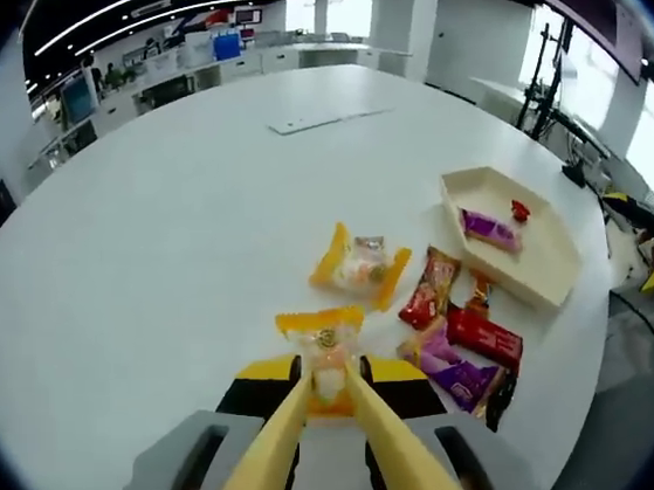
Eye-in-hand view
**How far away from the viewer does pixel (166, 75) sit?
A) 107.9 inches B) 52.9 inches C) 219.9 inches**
B

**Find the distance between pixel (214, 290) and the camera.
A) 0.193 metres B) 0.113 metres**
A

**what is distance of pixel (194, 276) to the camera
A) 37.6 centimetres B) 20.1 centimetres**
B

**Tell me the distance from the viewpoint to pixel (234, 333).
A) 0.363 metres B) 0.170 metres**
B

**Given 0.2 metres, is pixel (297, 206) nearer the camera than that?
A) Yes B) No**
B

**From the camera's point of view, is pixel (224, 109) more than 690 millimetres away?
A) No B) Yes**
A

